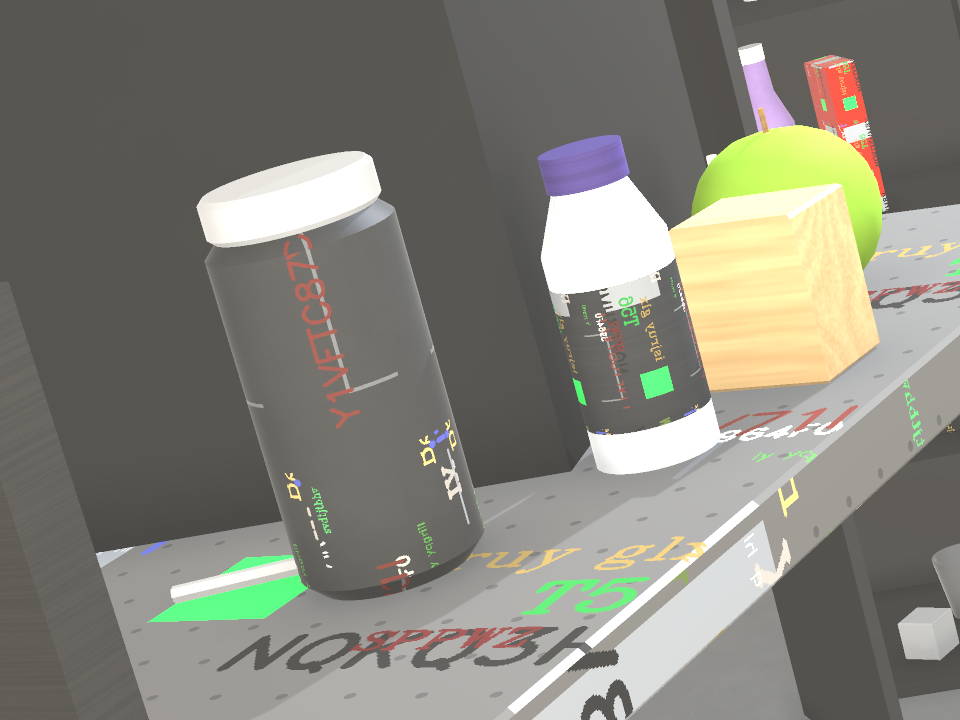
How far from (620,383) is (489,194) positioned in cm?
8.1

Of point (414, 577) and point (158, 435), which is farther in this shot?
point (158, 435)

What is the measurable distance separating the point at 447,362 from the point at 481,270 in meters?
0.038

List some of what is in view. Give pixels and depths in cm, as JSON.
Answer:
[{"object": "jar", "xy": [340, 376], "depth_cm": 81.5}]

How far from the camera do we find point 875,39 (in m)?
3.043

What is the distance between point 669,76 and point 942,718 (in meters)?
1.835

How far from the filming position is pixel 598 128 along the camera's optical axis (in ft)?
3.381

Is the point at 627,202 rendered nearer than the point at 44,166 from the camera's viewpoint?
Yes

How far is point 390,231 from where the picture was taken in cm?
82.5

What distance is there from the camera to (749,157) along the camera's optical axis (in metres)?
1.041

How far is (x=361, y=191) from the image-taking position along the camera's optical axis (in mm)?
817

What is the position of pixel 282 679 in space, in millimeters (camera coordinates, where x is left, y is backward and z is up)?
(61, -786, -99)

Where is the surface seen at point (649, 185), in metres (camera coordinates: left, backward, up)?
(-0.072, -1.087, 0.074)

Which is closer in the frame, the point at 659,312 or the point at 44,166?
the point at 659,312

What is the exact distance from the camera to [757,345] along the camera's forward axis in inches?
37.43

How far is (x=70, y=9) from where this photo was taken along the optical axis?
92.1 centimetres

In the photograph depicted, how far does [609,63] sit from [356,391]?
29.5 cm

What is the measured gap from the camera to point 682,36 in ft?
8.549
